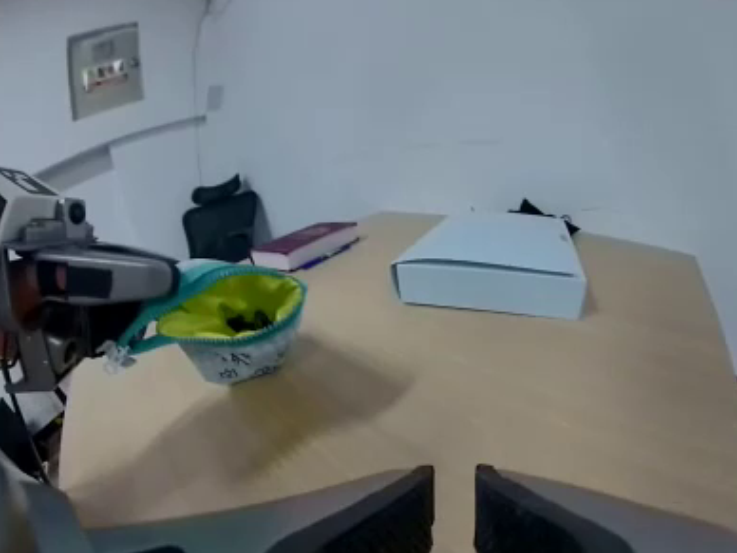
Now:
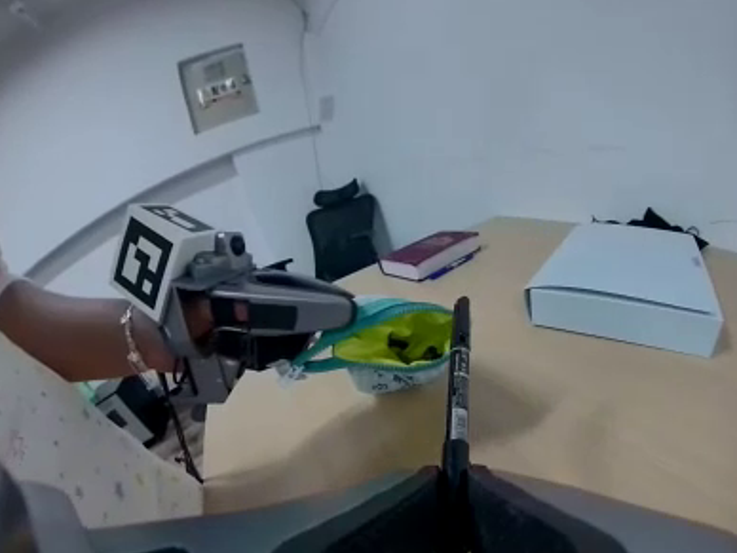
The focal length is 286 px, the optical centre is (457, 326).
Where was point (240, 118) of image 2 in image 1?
[123, 105]
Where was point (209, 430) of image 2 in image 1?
[64, 438]
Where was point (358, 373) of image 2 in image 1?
[198, 358]
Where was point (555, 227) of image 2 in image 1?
[435, 218]
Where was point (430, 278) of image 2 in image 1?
[302, 268]
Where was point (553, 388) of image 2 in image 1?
[419, 359]
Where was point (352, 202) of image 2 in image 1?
[232, 199]
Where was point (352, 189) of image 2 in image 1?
[233, 185]
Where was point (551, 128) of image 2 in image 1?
[435, 123]
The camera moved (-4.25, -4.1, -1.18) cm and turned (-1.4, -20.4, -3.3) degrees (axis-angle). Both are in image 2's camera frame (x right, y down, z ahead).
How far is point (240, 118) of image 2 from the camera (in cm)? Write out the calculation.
Match in image 1: (123, 105)
Lens distortion: too large to triangulate
Depth by eye ≈ 139.3 cm
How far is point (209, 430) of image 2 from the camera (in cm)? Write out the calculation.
Match in image 1: (64, 438)
Lens distortion: too large to triangulate
Depth by eye ≈ 33.2 cm
